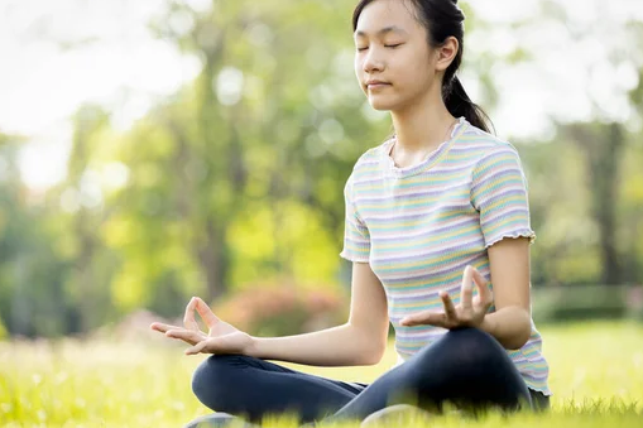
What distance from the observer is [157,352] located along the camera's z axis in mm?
12331

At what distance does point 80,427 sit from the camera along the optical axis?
14.7 ft

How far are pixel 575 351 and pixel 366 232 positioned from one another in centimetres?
850

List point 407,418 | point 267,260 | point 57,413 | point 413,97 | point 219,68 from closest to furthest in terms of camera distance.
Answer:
point 407,418 → point 413,97 → point 57,413 → point 219,68 → point 267,260

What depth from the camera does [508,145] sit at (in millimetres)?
3257

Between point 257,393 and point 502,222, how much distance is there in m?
1.03

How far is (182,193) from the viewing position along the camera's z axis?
25971mm

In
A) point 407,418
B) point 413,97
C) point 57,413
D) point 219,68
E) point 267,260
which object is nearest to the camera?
point 407,418

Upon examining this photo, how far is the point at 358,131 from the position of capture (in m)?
24.4

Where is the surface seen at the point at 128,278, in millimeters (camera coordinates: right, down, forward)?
(-6635, 2212, 32534)

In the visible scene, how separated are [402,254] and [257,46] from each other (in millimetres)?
21463

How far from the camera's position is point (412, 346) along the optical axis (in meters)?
3.30

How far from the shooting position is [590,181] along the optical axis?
3291cm

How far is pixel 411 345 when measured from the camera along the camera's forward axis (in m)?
3.30

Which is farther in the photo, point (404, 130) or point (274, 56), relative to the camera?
point (274, 56)

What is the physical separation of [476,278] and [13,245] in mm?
38539

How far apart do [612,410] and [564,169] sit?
34.1 metres

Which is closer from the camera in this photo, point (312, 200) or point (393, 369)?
point (393, 369)

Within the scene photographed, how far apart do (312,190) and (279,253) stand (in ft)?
7.15

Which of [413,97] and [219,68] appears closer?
[413,97]

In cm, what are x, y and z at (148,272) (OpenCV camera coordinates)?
(-529, 178, 2898)

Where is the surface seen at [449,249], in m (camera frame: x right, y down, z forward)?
(0.43, 0.12, 3.19)

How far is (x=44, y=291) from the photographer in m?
39.3
